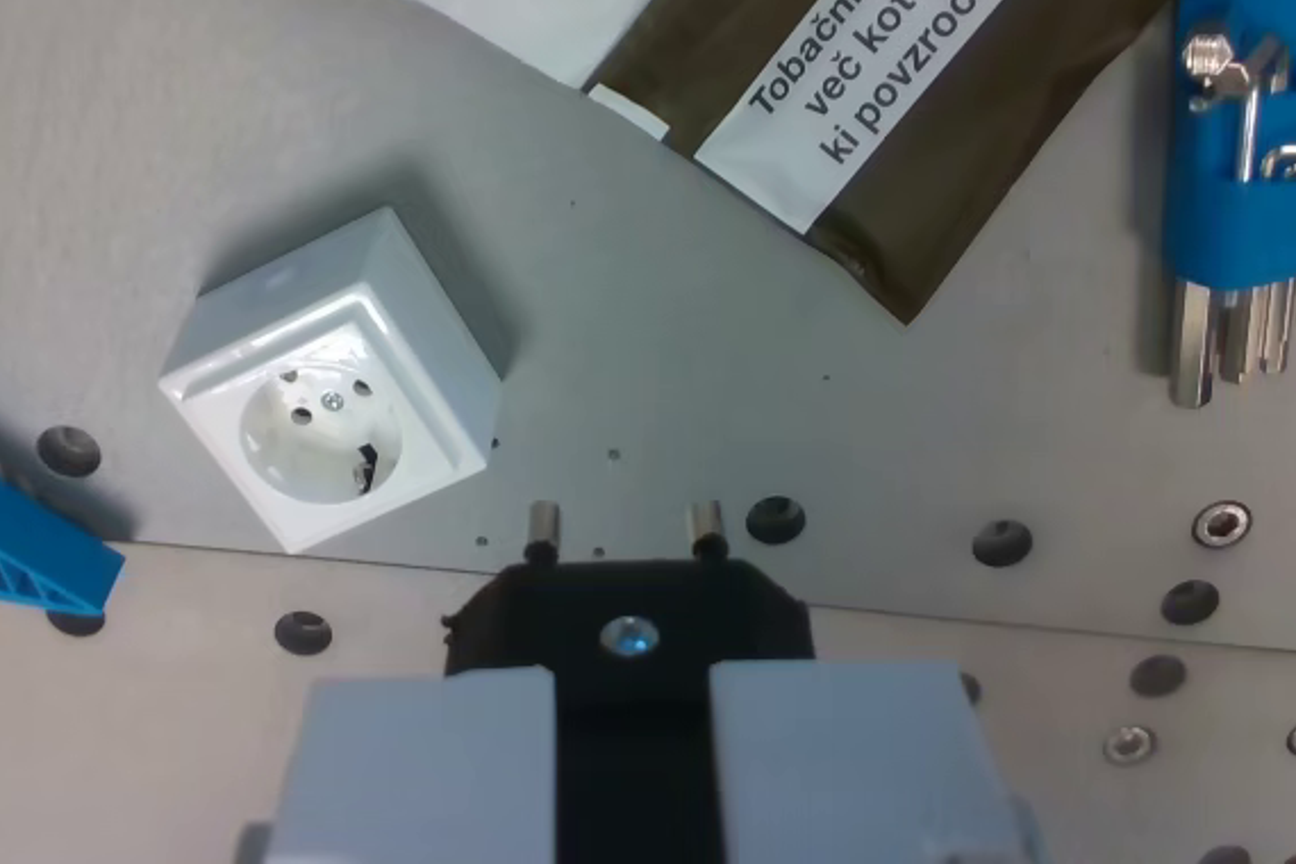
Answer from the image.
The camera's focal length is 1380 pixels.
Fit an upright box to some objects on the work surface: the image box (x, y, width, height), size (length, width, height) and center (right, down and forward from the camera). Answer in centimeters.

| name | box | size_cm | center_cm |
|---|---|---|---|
| white power socket | [159, 209, 341, 344] | [6.4, 6.2, 5.3] | [-8.2, -1.7, 36.6] |

